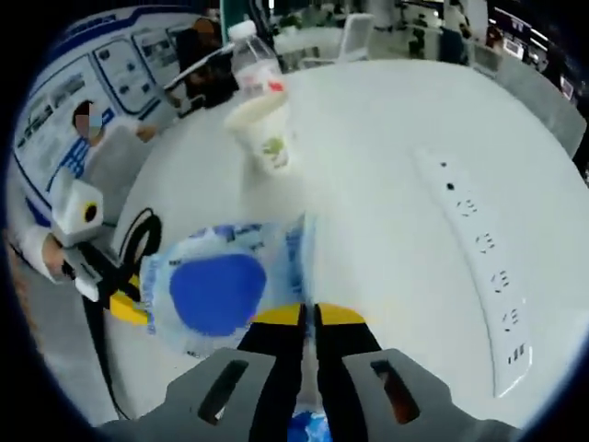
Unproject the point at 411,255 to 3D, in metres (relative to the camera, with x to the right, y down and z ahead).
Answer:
(0.087, 0.033, 0.140)

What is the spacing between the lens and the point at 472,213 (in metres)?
0.14

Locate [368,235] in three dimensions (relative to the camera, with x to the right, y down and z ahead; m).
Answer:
(0.054, 0.017, 0.159)

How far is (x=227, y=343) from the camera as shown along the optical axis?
0.405ft

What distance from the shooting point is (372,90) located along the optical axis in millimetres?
299

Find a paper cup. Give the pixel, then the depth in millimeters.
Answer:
(265,133), 174 millimeters

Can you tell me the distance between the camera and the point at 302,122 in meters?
0.28

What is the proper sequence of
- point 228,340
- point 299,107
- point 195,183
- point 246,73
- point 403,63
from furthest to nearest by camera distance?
point 403,63
point 299,107
point 195,183
point 246,73
point 228,340

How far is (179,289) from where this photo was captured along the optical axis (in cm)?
15.6

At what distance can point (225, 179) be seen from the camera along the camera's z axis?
0.799 ft

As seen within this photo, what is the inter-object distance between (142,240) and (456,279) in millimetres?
400

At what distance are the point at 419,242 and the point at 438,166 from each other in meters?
0.10

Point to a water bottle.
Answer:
(253, 60)

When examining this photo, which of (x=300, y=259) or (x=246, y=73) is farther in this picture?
(x=246, y=73)

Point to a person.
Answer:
[92,157]

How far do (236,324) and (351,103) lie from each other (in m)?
0.34

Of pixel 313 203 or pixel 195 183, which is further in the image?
pixel 195 183

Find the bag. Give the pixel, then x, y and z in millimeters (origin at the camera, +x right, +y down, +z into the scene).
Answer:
[221,285], at (-73, 61, 151)

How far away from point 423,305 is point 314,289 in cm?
8.9

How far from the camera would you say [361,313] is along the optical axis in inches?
5.03

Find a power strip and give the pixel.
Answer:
(479,267)

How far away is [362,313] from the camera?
0.419ft
